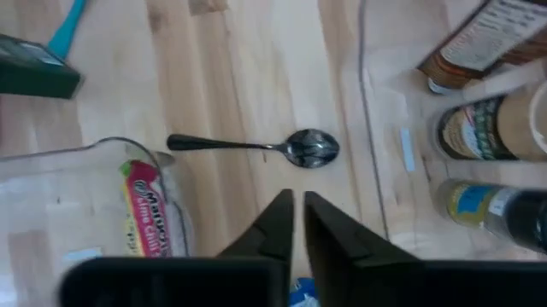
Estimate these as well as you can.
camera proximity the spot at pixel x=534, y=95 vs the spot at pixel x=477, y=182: the spot at pixel x=534, y=95
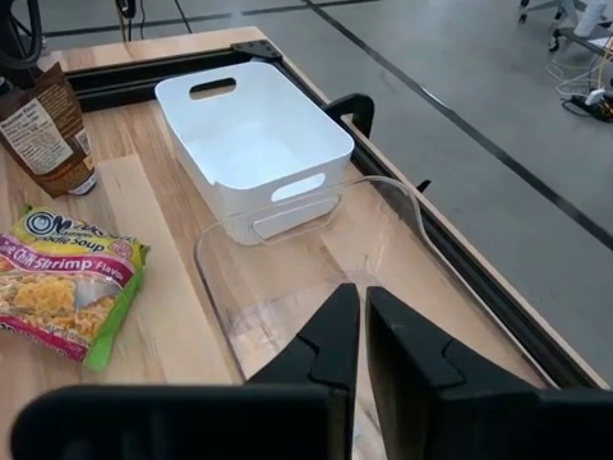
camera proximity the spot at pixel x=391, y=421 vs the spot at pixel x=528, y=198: the spot at pixel x=391, y=421
